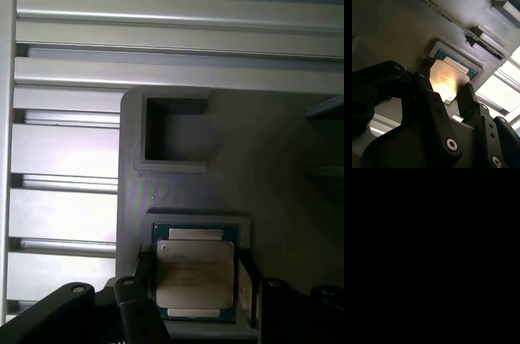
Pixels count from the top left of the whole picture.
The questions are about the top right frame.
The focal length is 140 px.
- Work out how far the cpu at (447, 78) is from the surface at (478, 70). Spell it out.
- three centimetres
- Estimate the depth separation of the cpu at (447, 78) relative to the surface at (418, 84). Spell it out.
- four centimetres
- What's the camera depth reading for the surface at (439, 14)? Spell it out.
- thirteen centimetres
- what depth is the surface at (425, 25) at
Spell it out.
- thirteen centimetres
- From where this photo was taken, how far away is the surface at (478, 70)? Spell it out.
- fourteen centimetres
- Let me know the depth of the surface at (486, 70). Spell it out.
- fifteen centimetres
- At what distance from the camera does the surface at (436, 33) appear? Spell it out.
- thirteen centimetres
- Estimate the camera's range to the surface at (455, 52). Spell it out.
- thirteen centimetres
